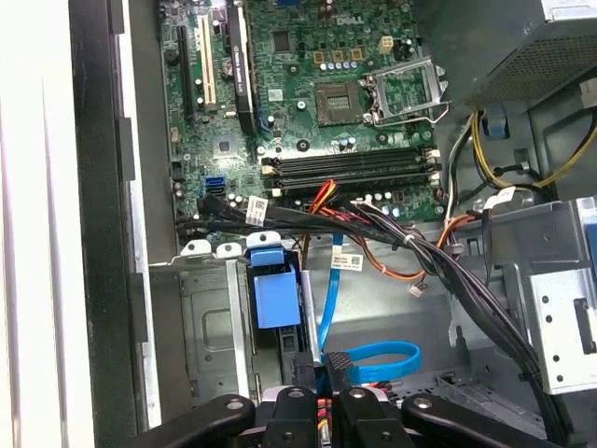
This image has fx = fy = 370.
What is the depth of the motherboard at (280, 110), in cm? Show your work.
True size ≈ 25.2 cm
Endpoints: (167, 110), (446, 110)
Size in pixels = 446 - 167 = 279 px
Depth = focal length × true size / size in pixels = 370 × 25.2 / 279 = 33.4 cm
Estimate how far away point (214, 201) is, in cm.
27.4
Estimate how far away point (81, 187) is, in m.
0.168
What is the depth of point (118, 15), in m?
0.184
